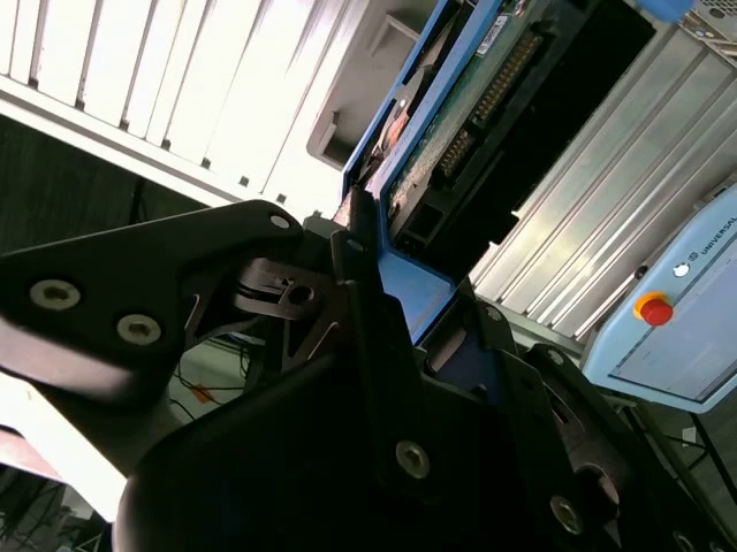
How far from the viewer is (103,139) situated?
1.408 feet

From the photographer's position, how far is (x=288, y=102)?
41.5 centimetres

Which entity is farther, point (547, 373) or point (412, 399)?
point (547, 373)

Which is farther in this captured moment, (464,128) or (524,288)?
(524,288)

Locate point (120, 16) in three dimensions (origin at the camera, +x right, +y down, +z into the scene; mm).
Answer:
(-206, -214, 376)

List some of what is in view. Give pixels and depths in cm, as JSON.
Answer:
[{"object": "disk", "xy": [461, 115], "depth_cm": 12.2}]

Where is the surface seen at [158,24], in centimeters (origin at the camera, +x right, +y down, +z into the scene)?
(-17.6, -21.0, 37.9)

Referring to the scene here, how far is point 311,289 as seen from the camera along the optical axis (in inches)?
4.27

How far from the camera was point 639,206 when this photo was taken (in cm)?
47.7

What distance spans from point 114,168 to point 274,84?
105.6 cm

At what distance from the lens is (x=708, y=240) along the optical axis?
45.9 cm

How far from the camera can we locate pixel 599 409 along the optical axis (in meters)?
0.107

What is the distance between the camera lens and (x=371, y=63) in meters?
0.393

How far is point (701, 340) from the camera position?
1.752ft

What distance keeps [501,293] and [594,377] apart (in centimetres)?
15.8

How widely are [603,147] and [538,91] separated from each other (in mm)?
391

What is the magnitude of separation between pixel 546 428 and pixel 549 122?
2.93 inches

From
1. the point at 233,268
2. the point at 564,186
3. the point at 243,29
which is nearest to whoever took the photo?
the point at 233,268
